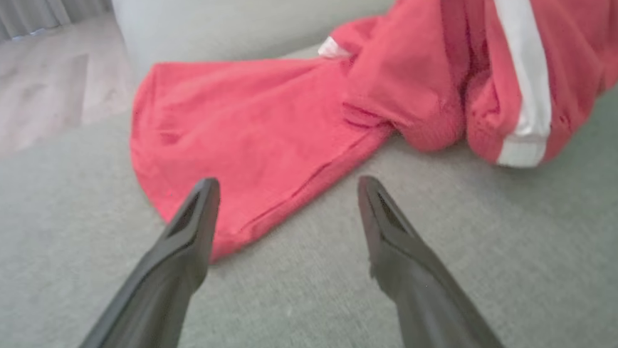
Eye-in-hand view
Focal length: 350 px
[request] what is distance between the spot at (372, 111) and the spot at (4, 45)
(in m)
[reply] 3.613 m
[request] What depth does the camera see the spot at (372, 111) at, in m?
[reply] 0.220 m
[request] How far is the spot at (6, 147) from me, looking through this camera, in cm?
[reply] 115.0 cm
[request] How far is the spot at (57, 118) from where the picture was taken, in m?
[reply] 1.290 m
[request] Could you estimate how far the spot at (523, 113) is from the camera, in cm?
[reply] 16.3 cm
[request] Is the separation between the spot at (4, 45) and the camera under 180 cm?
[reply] no
